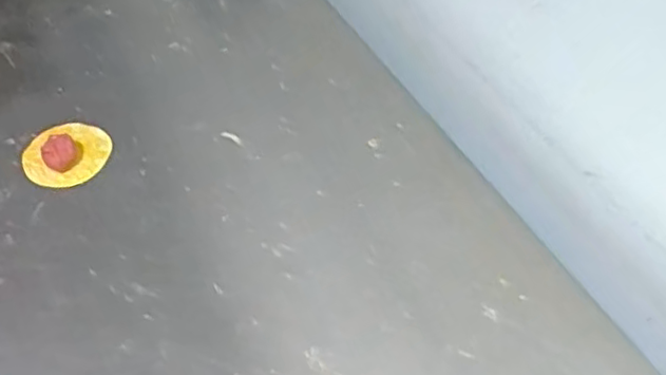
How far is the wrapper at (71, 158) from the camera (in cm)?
67.6
